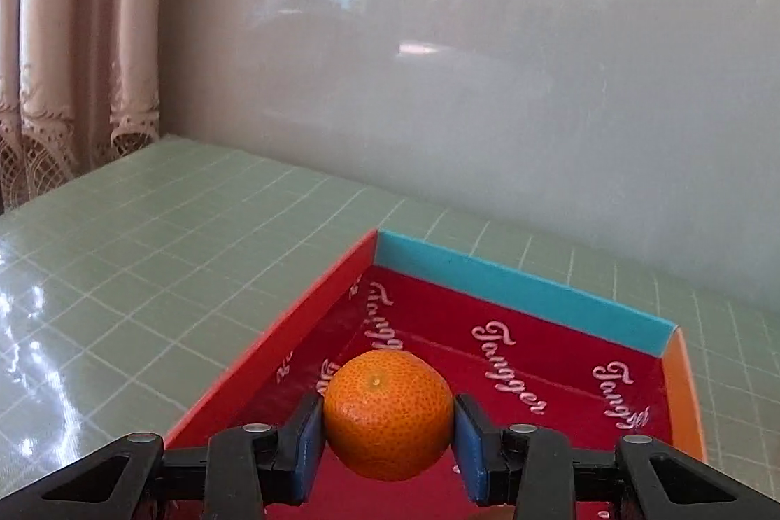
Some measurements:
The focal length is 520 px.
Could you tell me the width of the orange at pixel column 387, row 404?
3.2 cm.

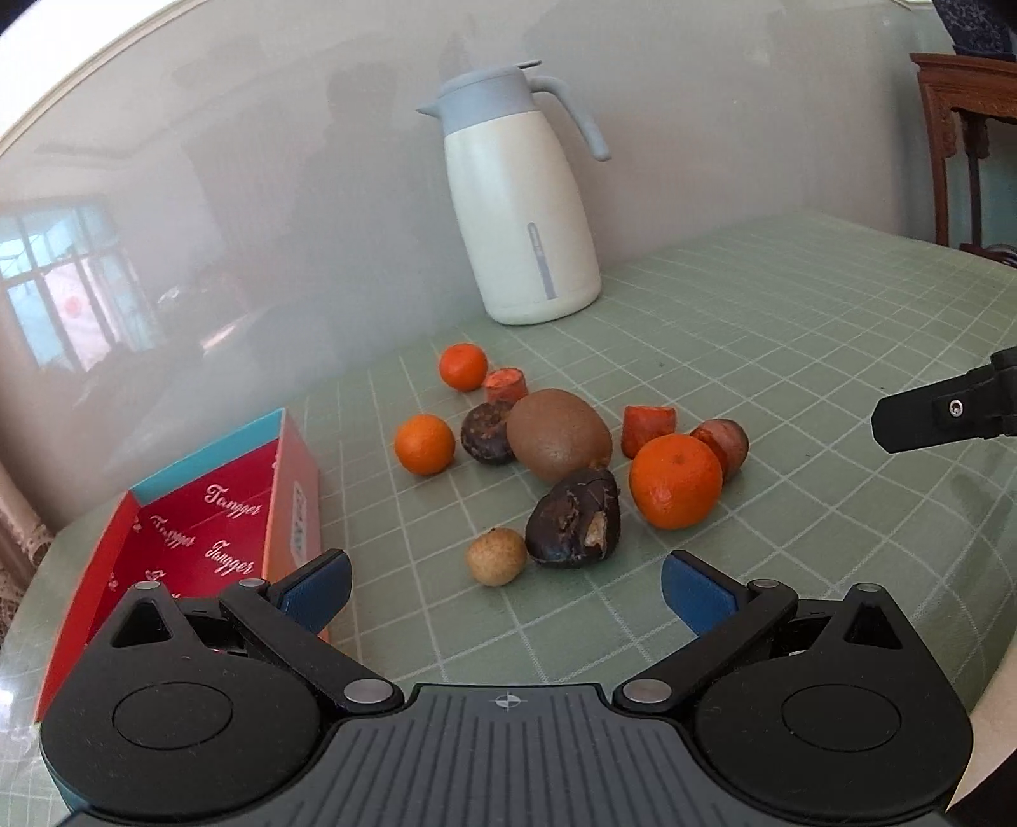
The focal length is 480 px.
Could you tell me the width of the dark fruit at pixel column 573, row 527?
4.1 cm.

